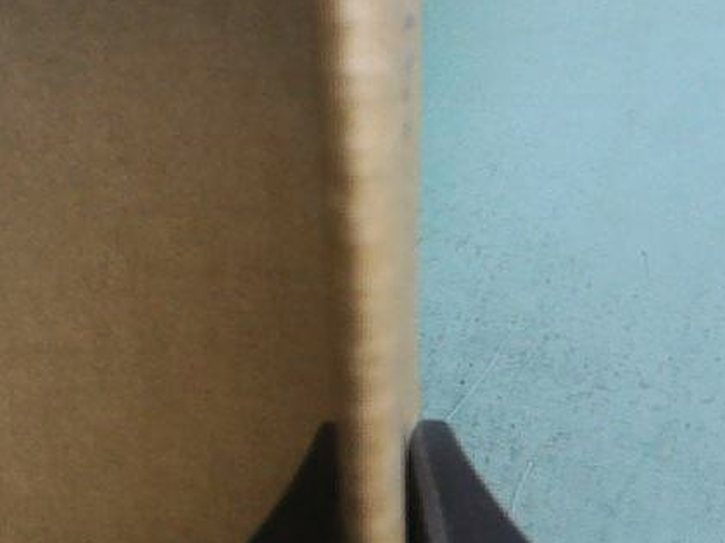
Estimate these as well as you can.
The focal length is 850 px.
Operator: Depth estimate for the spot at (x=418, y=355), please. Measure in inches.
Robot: About 16.6 inches.
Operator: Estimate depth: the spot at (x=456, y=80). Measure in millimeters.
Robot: About 489 millimeters.
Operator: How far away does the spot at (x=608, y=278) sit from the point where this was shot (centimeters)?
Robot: About 43.5 centimeters.
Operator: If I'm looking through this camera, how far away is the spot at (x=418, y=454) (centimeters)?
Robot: About 10.7 centimeters.
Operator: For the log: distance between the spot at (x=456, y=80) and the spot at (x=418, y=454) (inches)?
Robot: About 16.0 inches.
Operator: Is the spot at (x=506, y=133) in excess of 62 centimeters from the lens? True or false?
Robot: False.
